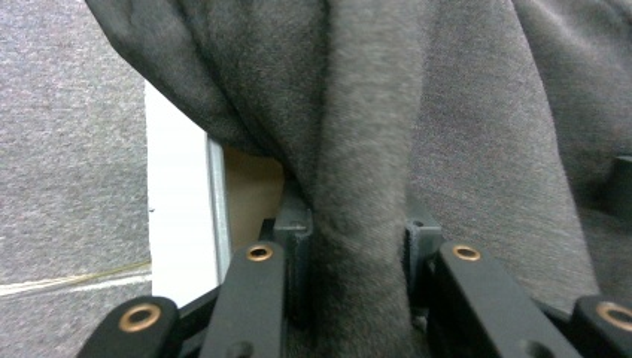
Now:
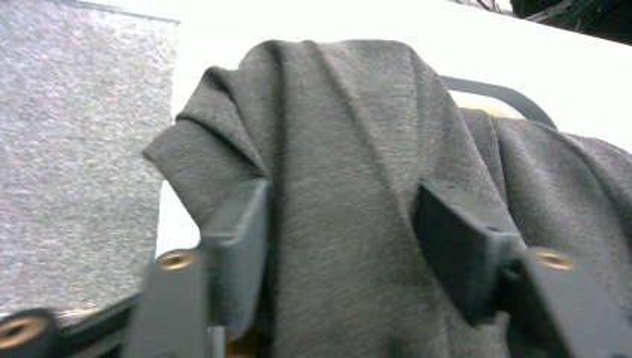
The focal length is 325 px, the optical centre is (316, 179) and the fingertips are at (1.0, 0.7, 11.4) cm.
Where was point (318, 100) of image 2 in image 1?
out of view
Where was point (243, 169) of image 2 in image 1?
[241, 8]
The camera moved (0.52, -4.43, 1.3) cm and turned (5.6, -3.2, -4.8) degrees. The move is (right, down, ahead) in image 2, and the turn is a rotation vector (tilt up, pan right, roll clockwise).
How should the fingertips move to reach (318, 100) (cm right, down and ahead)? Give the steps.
Same point in image 1: out of view, so can't triangulate
Depth by eye ≈ 11.8 cm
Right of the camera = (x − centre x) × depth ÷ focal length = (318 − 316) × 11.8 ÷ 325 = 0.1 cm
Down from the camera = (y − centre y) × depth ÷ focal length = (100 − 179) × 11.8 ÷ 325 = -2.9 cm
From the fingertips = (right, down, depth) − fingertips = (0.1, -2.9, 11.8) − (1.0, 0.7, 11.4) = (-0.9, -3.6, 0.4) cm
Would the fingertips close on that exact spot? no
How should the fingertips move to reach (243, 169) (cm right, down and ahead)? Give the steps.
Same point in image 1: (241, 8)
Lens distortion: small
Corrected for the turn = (241, 8) rotated by (-5.6, 3.2, 4.8) degrees = (275, 44)
Shift in y = 44 − 169 = -125 px
Pixels from centre = 44 − 179 = -135 px
Depth = (focal length × move down − pixels from centre × move ahead) ÷ shift = (325 × (-4.43) − (-135) × 1.3) ÷ (-125) = (-1439.75 − (-175.5)) ÷ (-125) = -1264.25 ÷ (-125) = 10.1 cm
Right of the camera = (x − centre x) × depth ÷ focal length = (243 − 316) × 10.1 ÷ 325 = -2.3 cm
Down from the camera = (y − centre y) × depth ÷ focal length = (169 − 179) × 10.1 ÷ 325 = -0.3 cm
From the fingertips = (right, down, depth) − fingertips = (-2.3, -0.3, 10.1) − (1.0, 0.7, 11.4) = (-3.3, -1.0, -1.3) cm
Would the fingertips close on that exact spot? maybe
